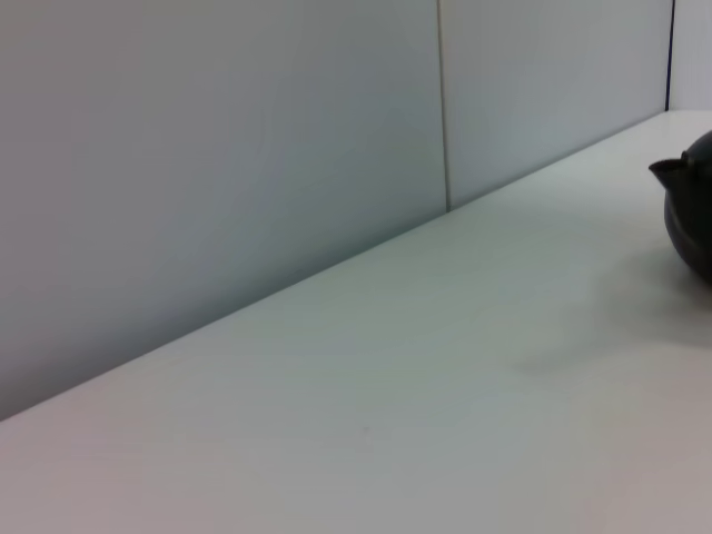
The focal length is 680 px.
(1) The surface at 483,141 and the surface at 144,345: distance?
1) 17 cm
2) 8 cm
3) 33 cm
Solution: 3)
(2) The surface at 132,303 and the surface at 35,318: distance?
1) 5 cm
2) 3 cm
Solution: 1)
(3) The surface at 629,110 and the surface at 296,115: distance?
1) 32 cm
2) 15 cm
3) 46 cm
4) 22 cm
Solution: 3)
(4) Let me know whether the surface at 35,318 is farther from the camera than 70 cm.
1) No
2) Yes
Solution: 1)
